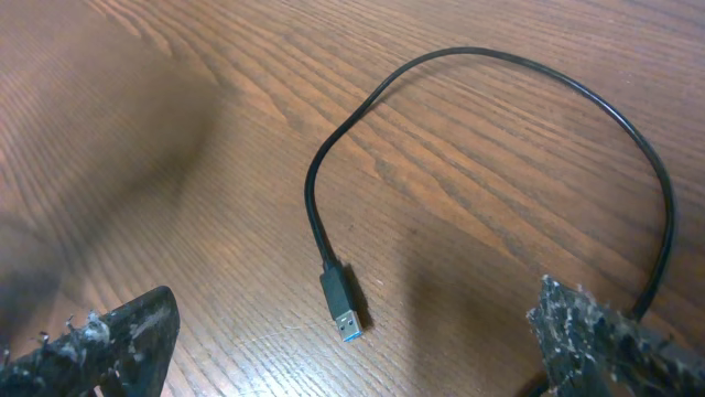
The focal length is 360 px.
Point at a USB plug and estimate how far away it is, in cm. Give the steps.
Position in the image: (334, 280)
Edges: (329, 266), (352, 339)
Size in pixels = sqrt((352 - 329)**2 + (339 - 266)**2) = 77 px
Actual size ~ 4.1 cm
Depth = focal length * actual size / size in pixels = 360 * 4.1 / 77 = 19.2 cm
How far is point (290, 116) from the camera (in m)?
0.270
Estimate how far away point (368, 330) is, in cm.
19.2
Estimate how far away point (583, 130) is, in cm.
21.3
